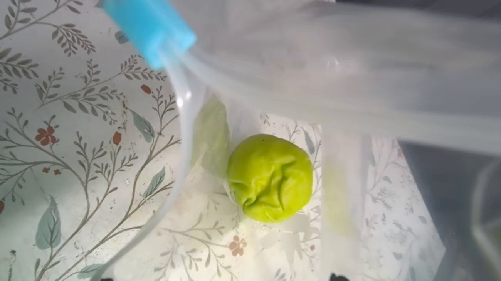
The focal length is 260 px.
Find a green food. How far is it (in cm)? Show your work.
Position in the image: (269, 167)
Endpoints: (227, 178), (312, 178)
Size in the image = 312 − 227 = 85 px
Actual size ≈ 6.7 cm
Distance = focal length × actual size ÷ size in the image = 260 × 6.7 ÷ 85 = 20.5 cm
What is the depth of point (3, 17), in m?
0.188
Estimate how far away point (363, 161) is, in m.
0.387
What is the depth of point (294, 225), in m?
0.291
